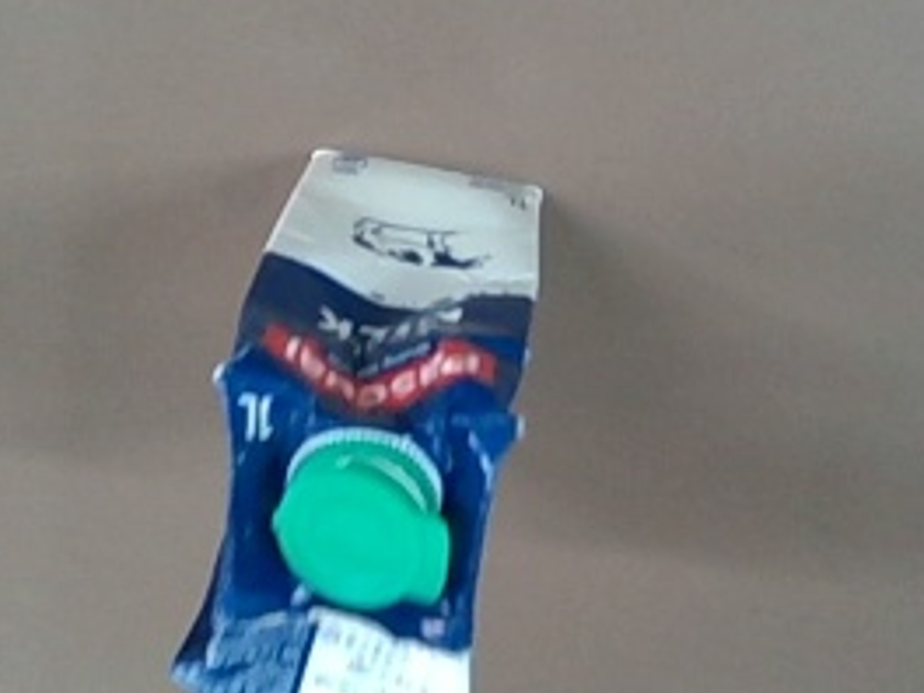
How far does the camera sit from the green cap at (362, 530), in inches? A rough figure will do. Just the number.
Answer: 10
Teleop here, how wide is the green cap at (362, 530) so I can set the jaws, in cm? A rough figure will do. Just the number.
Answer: 3
